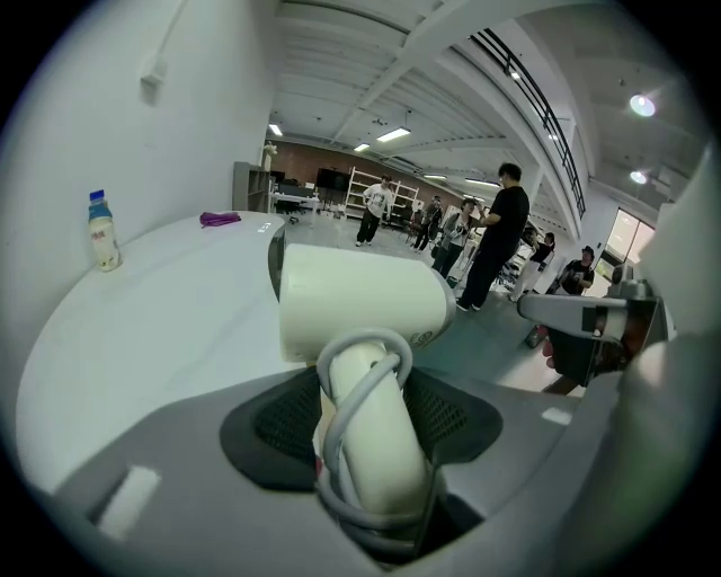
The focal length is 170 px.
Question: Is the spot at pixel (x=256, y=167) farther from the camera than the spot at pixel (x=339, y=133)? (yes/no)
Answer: No.

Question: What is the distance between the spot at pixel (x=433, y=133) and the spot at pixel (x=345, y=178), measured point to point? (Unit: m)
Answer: 3.8

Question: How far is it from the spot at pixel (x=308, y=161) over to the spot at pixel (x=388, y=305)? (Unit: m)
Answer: 7.0

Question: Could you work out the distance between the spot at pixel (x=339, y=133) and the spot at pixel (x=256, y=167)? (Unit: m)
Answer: 4.1

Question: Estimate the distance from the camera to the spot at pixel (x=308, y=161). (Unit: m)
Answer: 5.2

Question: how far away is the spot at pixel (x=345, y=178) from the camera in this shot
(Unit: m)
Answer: 5.7

